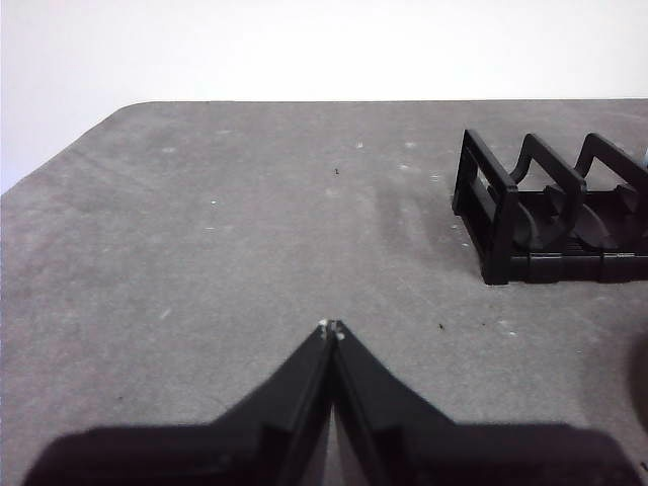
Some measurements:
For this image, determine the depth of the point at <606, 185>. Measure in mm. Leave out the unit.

473

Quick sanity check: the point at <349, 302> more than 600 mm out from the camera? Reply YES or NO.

NO

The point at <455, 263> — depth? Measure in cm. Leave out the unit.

36.0

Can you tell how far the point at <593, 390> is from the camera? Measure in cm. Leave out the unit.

25.8

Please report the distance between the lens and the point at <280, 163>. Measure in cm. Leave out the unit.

53.0

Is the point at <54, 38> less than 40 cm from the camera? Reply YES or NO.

NO

